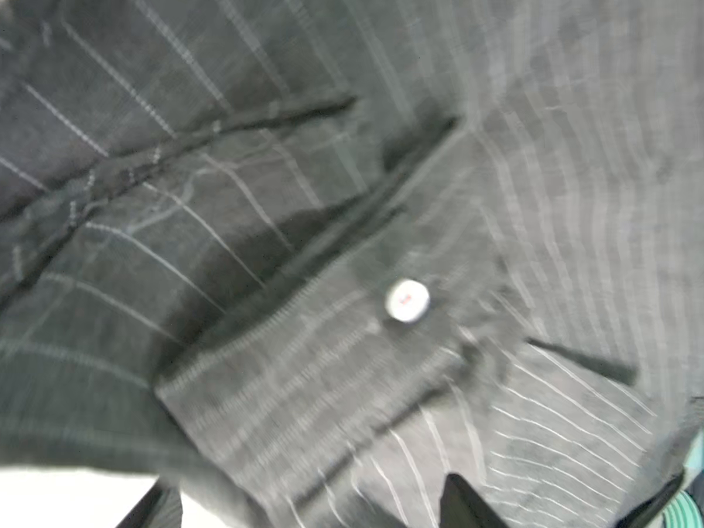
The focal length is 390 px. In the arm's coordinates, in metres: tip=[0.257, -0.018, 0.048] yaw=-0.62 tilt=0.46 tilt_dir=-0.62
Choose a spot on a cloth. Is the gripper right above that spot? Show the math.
Cloth: pixel (281, 108)
Going straight down, the gripper lands at: (250, 382)
Gap right in the image ≈ 0.010 m
Gap up in the image ≈ 0.077 m
Image right, in the arm's axes = (cos(yaw), sin(yaw)) = (cos(-0.62), sin(-0.62)) = (0.814, -0.581)
Image up, in the arm's axes = (-sin(yaw), cos(yaw)) = (0.581, 0.814)
Move = gap right × image right + gap up × image up = 0.010 × (0.814, -0.581) + 0.077 × (0.581, 0.814) = (0.053, 0.057) m
New position = tip + move = (0.257, -0.018) + (0.053, 0.057) = (0.310, 0.039) m
Length of the move = √(0.053² + 0.057²) = 0.078 m
Lined up (within 0.02 m)? 0.078 ≥ 0.02, so no
